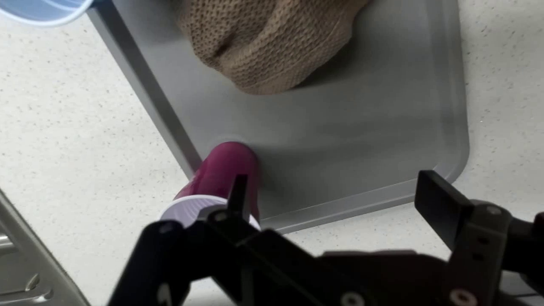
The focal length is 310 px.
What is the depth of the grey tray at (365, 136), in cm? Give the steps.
Physical size ≈ 32.7 cm
Edges: (150, 116), (467, 116)
Size in the image = 467 − 150 = 317 px
Distance from the camera = focal length × physical size ÷ size in the image = 310 × 32.7 ÷ 317 = 32.0 cm
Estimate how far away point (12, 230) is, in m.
0.440
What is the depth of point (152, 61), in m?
0.311
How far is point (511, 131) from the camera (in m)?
0.337
